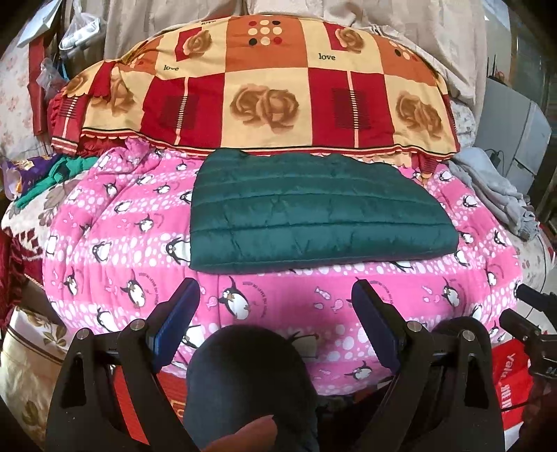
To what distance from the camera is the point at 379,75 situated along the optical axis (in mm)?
520

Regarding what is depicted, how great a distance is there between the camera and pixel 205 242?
0.262 m

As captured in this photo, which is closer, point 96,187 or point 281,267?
point 281,267

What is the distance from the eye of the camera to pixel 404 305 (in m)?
0.278

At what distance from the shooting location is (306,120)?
22.56 inches

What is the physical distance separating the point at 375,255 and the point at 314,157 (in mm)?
204

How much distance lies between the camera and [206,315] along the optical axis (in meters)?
0.264

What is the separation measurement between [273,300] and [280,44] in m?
0.725

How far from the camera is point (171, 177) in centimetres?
51.5

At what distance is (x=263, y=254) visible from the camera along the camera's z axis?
10.43 inches

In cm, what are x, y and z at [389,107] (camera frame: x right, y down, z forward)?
(37.2, -39.3, 54.9)

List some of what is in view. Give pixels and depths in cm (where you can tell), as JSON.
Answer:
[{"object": "pink penguin blanket", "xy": [139, 222], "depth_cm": 36.2}, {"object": "red bag", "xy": [512, 379]}, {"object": "folded green quilted jacket", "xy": [313, 208], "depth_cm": 27.1}, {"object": "red-and-cream patchwork quilt", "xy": [264, 90], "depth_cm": 55.5}]

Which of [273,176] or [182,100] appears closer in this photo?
[273,176]

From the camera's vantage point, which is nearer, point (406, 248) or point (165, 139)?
point (406, 248)

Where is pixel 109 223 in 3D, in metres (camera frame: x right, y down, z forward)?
(-0.364, -0.011, 0.365)

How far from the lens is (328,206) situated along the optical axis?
0.272m

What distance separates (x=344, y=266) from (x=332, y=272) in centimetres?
2.4

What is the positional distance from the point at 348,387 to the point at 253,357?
0.235m
